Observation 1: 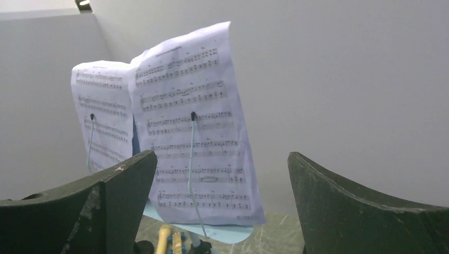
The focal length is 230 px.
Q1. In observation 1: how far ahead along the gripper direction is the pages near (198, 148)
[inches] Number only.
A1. 4.6

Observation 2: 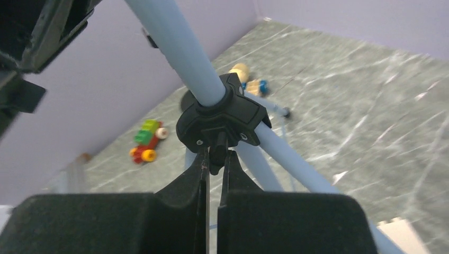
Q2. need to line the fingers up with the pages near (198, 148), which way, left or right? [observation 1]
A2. left

